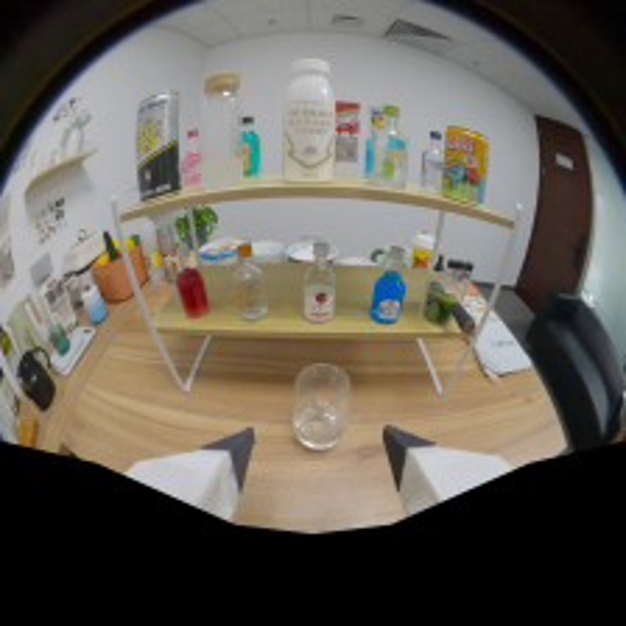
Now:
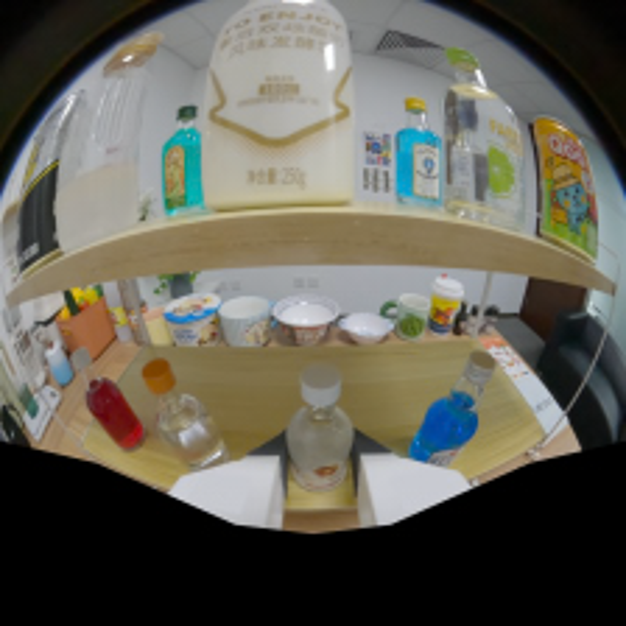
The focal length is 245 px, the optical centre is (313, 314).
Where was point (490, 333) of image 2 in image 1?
[466, 285]
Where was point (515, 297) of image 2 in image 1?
[512, 271]
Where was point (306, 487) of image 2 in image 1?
[311, 319]
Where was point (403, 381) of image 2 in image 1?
[372, 283]
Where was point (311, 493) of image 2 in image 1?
[314, 325]
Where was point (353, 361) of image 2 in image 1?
[342, 272]
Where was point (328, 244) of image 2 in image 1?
[322, 193]
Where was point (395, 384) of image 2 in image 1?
[367, 284]
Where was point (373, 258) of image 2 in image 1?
[333, 196]
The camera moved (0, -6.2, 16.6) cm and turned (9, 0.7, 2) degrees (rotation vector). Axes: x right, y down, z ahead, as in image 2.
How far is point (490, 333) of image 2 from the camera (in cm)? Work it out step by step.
Match in image 1: (466, 285)
Lens distortion: too large to triangulate
Depth by eye ≈ 58.9 cm
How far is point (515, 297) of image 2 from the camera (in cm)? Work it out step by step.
Match in image 1: (512, 271)
Lens distortion: too large to triangulate
Depth by eye ≈ 205.9 cm
